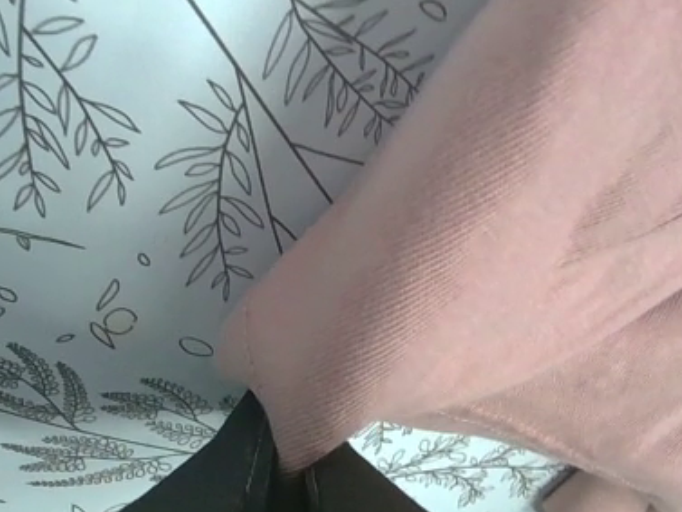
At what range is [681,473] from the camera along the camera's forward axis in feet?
0.569

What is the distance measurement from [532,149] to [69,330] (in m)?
0.081

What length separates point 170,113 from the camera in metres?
0.102

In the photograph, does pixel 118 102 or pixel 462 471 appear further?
pixel 462 471

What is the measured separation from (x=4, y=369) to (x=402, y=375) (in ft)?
0.228

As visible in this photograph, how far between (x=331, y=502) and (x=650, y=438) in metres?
0.107

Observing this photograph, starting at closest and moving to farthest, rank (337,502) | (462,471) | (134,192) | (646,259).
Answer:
(337,502)
(134,192)
(646,259)
(462,471)

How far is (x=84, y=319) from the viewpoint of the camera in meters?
0.119

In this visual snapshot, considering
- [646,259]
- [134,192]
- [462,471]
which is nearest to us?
[134,192]

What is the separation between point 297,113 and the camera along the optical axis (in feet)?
0.360

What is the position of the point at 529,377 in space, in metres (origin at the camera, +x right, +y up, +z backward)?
(0.037, -0.024, -0.140)

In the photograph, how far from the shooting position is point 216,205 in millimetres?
115

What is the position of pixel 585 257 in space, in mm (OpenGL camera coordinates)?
(42, -1, -126)

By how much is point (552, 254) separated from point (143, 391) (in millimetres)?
80

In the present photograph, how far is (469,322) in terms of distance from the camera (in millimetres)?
120

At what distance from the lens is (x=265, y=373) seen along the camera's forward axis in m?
0.118

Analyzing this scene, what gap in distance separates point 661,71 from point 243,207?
68 millimetres

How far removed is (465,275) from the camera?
11.4 centimetres

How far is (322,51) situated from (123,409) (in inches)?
3.07

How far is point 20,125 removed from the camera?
3.75 inches

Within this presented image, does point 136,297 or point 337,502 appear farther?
point 136,297

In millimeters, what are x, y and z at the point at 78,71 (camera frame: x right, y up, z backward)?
(-35, 24, -94)

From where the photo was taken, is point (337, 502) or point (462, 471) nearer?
point (337, 502)
